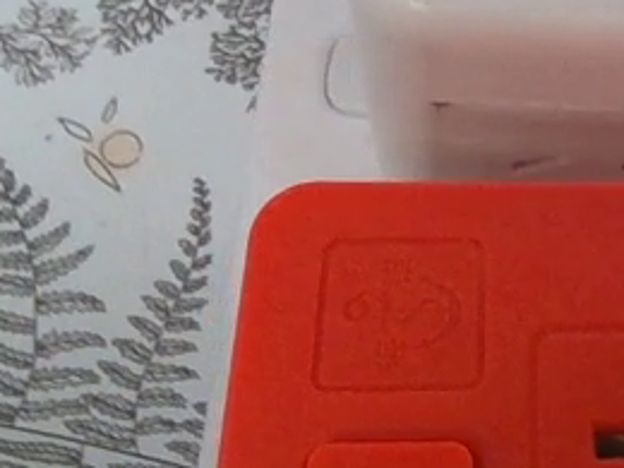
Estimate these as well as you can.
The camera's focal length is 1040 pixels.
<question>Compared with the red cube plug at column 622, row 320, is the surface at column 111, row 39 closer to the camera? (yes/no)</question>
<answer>No</answer>
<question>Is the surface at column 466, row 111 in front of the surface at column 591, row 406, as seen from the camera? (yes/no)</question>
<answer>No</answer>
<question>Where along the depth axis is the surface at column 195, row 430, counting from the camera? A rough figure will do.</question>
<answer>18 centimeters</answer>
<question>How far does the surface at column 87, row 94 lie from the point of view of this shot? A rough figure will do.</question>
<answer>21 centimeters</answer>
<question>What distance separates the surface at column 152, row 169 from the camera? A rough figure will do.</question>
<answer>20 centimeters</answer>
